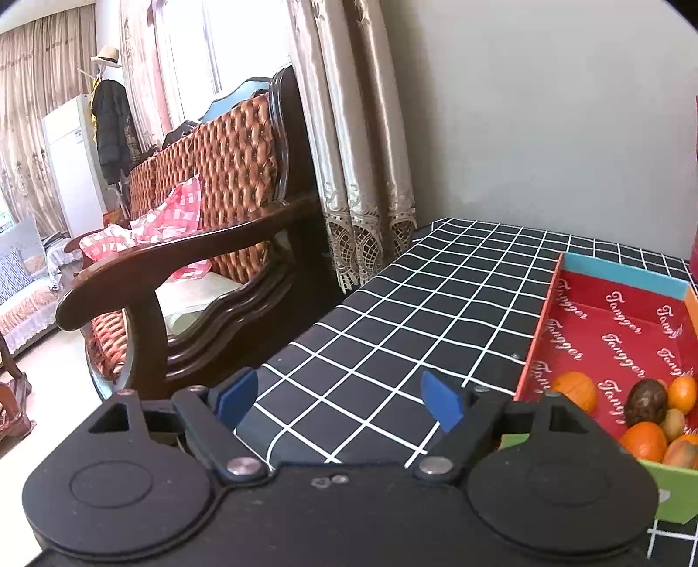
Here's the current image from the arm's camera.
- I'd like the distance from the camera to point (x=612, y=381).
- 18.9 centimeters
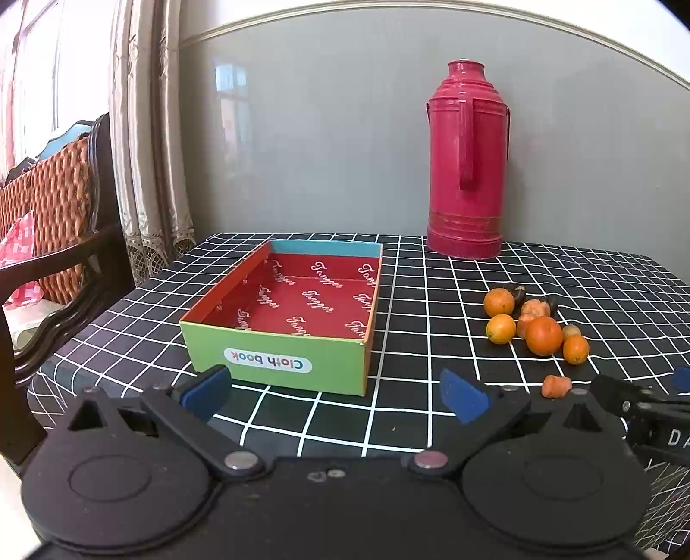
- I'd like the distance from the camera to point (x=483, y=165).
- 44.9 centimeters
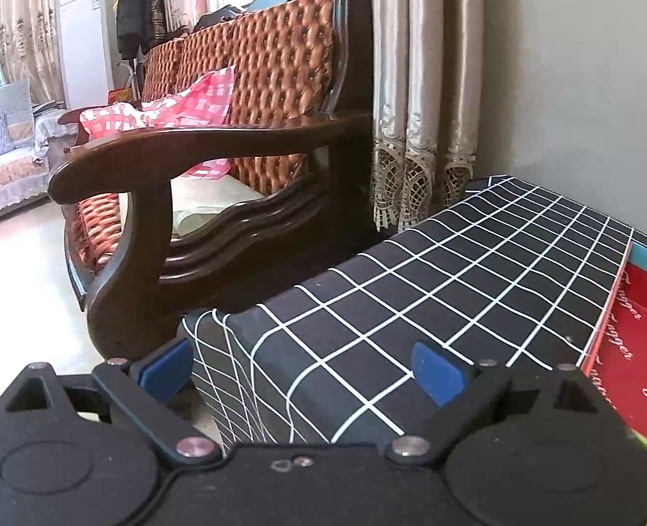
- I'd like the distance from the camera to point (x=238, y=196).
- 71.8 centimeters
